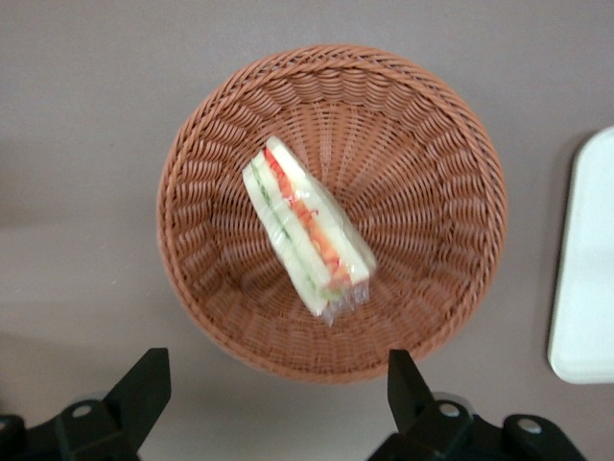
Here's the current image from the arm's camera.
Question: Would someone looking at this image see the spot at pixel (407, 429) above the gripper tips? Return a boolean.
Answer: False.

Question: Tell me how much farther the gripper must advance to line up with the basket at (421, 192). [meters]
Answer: Something like 0.194 m.

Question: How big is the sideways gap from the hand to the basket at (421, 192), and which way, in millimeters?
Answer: About 117 mm right.

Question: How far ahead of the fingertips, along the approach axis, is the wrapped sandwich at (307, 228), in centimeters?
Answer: Still 10.6 cm.

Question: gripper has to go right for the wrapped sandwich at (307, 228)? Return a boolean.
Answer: true

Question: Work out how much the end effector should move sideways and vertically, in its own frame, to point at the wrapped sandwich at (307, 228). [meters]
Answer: Shift 0.011 m right and 0.041 m up.

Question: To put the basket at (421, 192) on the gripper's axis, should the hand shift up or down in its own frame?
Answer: The gripper should go up.

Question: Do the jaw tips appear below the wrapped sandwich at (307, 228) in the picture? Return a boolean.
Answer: True.

